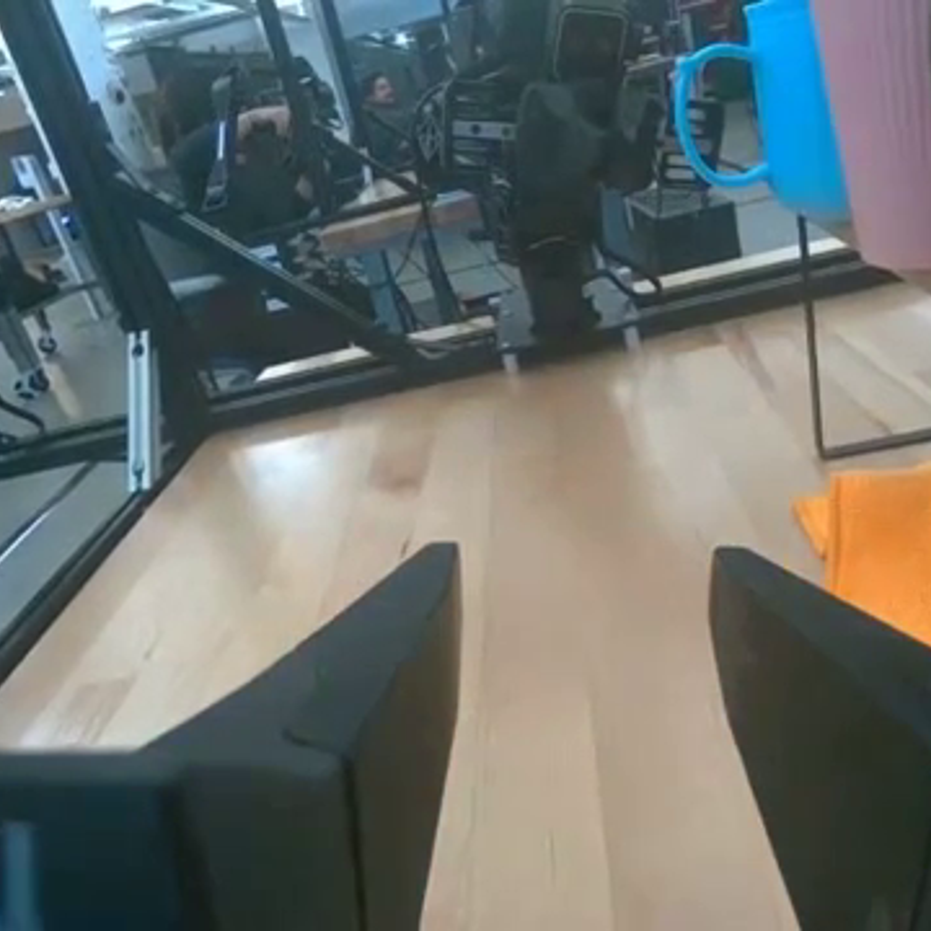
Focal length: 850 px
Horizontally, the light blue mug is offset from the gripper to the right.
The picture puts the light blue mug at a depth of 35 cm.
In tool coordinates, the vertical delta from the gripper's pointing axis to the light blue mug is 5 cm up.
